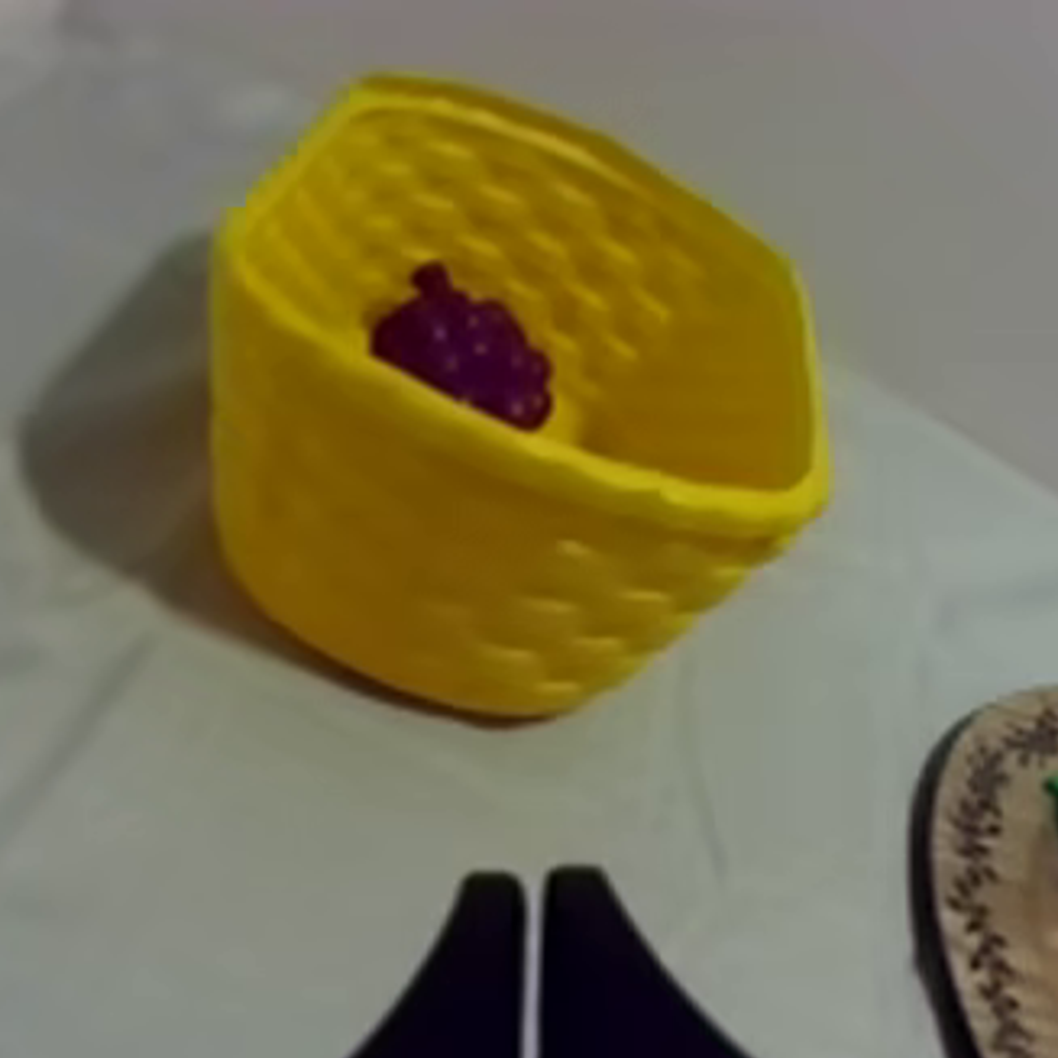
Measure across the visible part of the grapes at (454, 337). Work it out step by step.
Physical span ≈ 6.5 cm
Endpoints: (401, 305), (551, 395)
Apparent span = sqrt((551 - 401)^2 + (395 - 305)^2) = 175 px
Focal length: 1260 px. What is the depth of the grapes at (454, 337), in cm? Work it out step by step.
Distance = focal length * physical span / apparent span = 1260 * 6.5 / 175 = 46.8 cm
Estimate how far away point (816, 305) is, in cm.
66.2
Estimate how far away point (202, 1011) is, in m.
0.294
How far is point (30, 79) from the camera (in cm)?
58.3
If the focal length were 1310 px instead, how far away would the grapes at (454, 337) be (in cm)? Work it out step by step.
Distance = focal length * physical span / apparent span = 1310 * 6.5 / 175 = 48.7 cm
